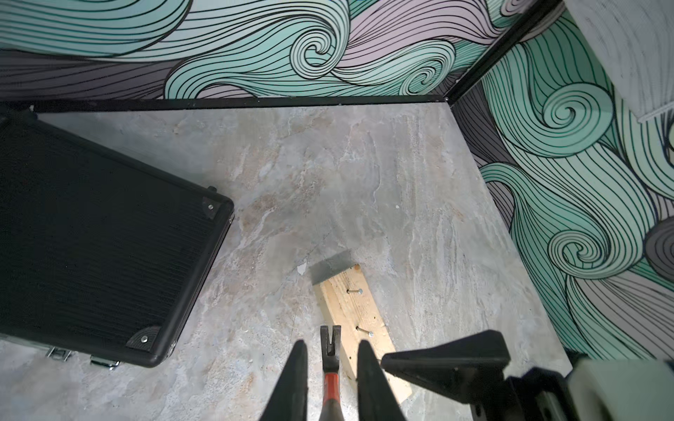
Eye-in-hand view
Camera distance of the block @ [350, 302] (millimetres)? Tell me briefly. The estimated depth of the block @ [350, 302] from the camera is 374 millimetres.
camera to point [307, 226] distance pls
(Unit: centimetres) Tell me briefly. The range from the camera to point [307, 226] is 43.0 centimetres.
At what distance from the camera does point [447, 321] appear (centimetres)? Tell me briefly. Point [447, 321] lies at roughly 47.3 centimetres from the camera.
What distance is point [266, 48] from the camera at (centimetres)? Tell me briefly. Along the camera's viewing axis, point [266, 48] is 42.0 centimetres out.
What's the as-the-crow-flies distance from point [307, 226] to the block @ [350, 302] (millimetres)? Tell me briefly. The distance separating point [307, 226] and the block @ [350, 302] is roughly 144 millimetres.
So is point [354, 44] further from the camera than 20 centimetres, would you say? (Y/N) Y
